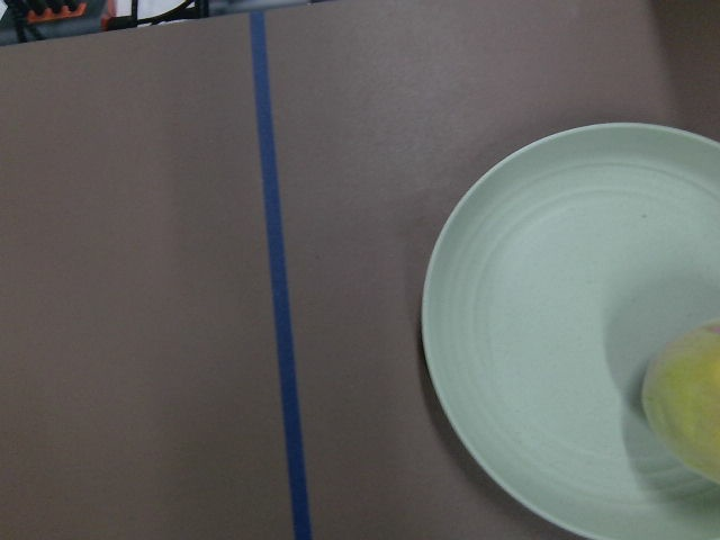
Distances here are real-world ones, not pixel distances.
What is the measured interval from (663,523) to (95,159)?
0.395 meters

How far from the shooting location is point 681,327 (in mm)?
296

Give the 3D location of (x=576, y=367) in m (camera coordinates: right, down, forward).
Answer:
(0.124, 0.057, 0.297)

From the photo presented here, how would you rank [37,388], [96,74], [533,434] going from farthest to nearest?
1. [96,74]
2. [37,388]
3. [533,434]

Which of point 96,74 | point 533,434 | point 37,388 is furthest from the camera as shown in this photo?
point 96,74

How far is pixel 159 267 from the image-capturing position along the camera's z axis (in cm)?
32.4

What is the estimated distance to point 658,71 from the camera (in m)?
0.329

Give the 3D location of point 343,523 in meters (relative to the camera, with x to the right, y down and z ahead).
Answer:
(-0.009, 0.146, 0.296)

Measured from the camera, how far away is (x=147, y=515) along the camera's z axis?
0.303 metres

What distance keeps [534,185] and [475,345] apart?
3.99 inches

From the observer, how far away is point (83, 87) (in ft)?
1.131

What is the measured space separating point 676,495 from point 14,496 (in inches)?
14.85

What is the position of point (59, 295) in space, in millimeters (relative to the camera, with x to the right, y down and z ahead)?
(-189, 17, 324)

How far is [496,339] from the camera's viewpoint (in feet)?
0.991

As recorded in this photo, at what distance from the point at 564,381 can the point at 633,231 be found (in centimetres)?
9.8

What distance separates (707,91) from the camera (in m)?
0.326

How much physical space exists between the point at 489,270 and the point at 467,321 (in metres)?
0.033

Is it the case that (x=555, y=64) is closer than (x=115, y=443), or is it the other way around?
(x=115, y=443)

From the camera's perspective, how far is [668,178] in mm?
303

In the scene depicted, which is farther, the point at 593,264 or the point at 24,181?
the point at 24,181

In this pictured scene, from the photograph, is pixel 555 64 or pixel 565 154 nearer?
pixel 565 154

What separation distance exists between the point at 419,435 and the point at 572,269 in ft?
0.435

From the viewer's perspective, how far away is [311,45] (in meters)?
0.342
